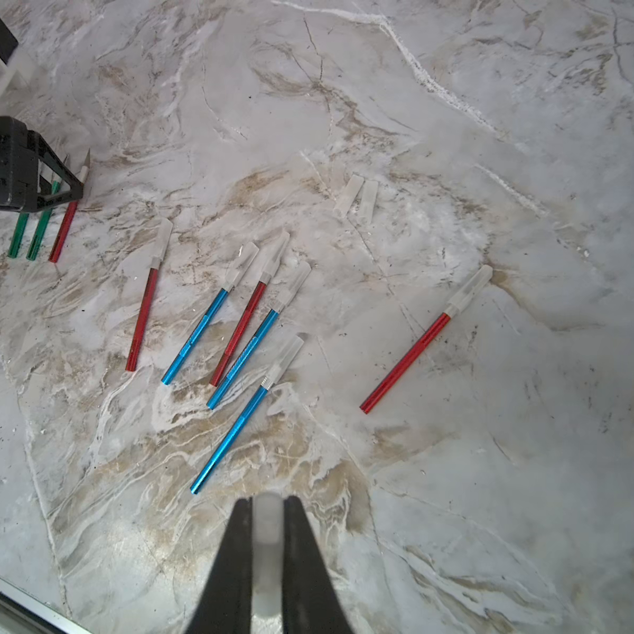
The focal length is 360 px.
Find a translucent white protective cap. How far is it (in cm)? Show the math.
Location: (291, 348)
Edge pixels: (264, 388), (299, 336)
Span in the image = sqrt((299 - 264)^2 + (388 - 336)^2) = 63 px
Actual span: about 4.8 cm
Depth = focal length * actual span / span in the image = 360 * 4.8 / 63 = 27.4 cm
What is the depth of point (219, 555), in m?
0.073
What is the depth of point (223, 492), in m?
0.278
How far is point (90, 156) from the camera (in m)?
0.427
